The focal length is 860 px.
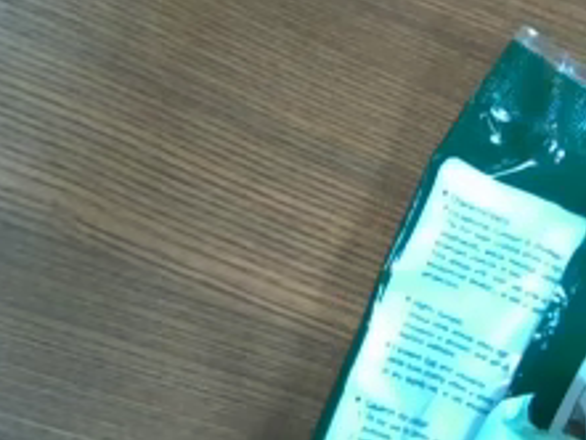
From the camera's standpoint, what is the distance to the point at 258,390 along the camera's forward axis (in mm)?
274

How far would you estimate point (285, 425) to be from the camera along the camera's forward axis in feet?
0.906

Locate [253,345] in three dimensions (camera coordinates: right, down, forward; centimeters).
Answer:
(-1.2, 3.9, 27.3)

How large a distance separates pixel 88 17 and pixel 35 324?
94mm

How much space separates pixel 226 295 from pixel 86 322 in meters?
0.043

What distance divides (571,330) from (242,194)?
11.2 cm

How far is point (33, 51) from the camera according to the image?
0.260m

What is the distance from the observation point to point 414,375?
10.34 inches

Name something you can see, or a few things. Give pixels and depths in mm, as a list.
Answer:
- green package [515, 359]: 269 mm

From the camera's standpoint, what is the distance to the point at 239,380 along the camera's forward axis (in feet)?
0.897

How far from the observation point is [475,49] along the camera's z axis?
27.6cm

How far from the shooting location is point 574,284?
0.879 ft

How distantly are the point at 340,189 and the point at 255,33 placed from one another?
5.6 cm

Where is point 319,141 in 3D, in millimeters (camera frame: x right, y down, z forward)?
(9, -25, 272)

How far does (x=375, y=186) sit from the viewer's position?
0.901ft
